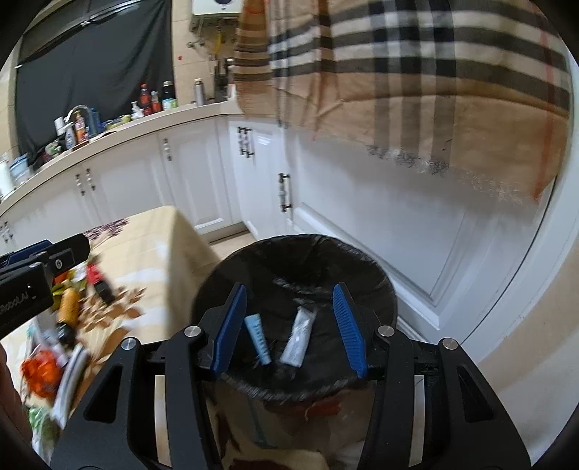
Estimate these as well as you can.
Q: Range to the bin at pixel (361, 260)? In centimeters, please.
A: About 32.8 cm.
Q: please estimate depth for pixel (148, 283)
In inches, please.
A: Close to 7.8 in.
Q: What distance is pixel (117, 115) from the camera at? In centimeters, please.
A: The depth is 102.8 cm.
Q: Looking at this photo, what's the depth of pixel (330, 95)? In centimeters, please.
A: It's about 27.1 cm away.
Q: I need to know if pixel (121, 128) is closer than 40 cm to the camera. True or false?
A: False
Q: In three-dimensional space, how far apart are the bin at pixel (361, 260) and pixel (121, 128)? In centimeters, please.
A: Looks like 159.9 cm.
